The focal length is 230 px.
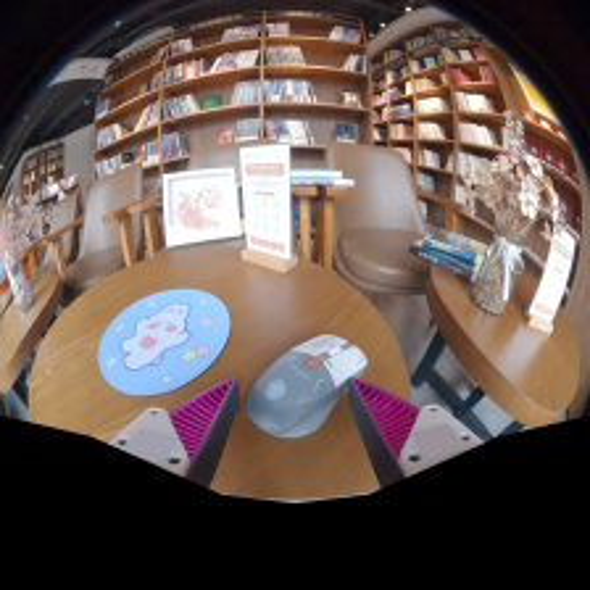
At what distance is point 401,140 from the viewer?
97.93 inches

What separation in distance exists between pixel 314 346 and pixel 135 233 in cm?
100.6

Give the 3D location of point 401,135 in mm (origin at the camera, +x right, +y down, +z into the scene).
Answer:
(1548, -2303, 2473)

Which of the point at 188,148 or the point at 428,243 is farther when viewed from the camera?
the point at 188,148

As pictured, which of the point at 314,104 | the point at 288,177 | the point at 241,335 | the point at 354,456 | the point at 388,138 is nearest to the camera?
the point at 354,456

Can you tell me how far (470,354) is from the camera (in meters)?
0.255

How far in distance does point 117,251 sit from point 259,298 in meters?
0.902

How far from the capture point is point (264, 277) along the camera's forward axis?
38.3 cm

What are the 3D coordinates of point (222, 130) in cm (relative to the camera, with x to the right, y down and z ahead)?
(-63.9, -144.0, 156.9)

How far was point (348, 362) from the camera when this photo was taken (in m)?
0.204

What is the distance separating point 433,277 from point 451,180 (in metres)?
2.500

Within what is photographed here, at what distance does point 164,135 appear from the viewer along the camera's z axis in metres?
1.331

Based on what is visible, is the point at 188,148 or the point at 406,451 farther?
the point at 188,148

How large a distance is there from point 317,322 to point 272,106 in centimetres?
186.2

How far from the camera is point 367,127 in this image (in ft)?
5.018

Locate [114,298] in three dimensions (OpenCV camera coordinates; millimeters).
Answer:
(-330, 9, 323)

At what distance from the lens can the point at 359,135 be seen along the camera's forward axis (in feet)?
5.552

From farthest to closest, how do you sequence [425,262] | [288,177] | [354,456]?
[425,262], [288,177], [354,456]

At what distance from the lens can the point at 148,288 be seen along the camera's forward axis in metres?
0.353

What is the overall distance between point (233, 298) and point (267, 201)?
17.2 centimetres

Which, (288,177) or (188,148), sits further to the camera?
(188,148)

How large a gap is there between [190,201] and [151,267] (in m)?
0.446

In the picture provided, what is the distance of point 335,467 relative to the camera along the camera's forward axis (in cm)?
14.2
